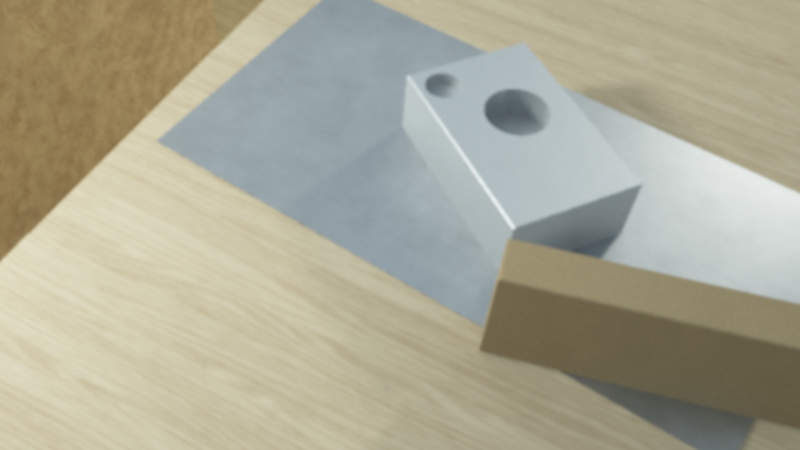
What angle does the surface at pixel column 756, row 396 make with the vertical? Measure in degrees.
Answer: 0 degrees.
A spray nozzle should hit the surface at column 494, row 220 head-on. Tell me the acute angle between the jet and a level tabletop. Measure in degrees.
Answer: 0 degrees.
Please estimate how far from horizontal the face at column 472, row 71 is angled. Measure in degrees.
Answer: 0 degrees.
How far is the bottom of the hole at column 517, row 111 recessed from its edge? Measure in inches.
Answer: 0.8 inches.
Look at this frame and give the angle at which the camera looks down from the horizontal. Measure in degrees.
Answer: 50 degrees.
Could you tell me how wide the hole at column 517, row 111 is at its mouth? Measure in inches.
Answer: 1.6 inches.
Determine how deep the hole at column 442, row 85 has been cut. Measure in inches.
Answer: 0.3 inches.
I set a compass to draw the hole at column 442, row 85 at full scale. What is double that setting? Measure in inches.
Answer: 0.9 inches.
